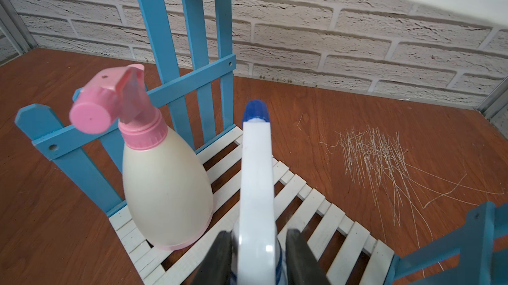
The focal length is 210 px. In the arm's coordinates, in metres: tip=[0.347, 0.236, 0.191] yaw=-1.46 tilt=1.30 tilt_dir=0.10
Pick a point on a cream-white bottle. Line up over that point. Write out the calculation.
Cream-white bottle: pixel (164, 193)
Spot straight below the gripper: (262, 242)
Gap right in the image: about -0.086 m
Gap up in the image: about 0.064 m
Image right, in the arm's axes = (cos(yaw), sin(yaw)) = (cos(-1.46), sin(-1.46)) = (0.111, -0.994)
Image up, in the arm's axes = (-sin(yaw), cos(yaw)) = (0.994, 0.111)
Move = gap right * image right + gap up * image up = -0.086 * (0.111, -0.994) + 0.064 * (0.994, 0.111) = (0.054, 0.093) m
New position = tip + move = (0.347, 0.236) + (0.054, 0.093) = (0.401, 0.329) m
Length of the move = sqrt(0.054^2 + 0.093^2) = 0.108 m
Lined up already (within 0.02 m)? 0.108 >= 0.02, so no
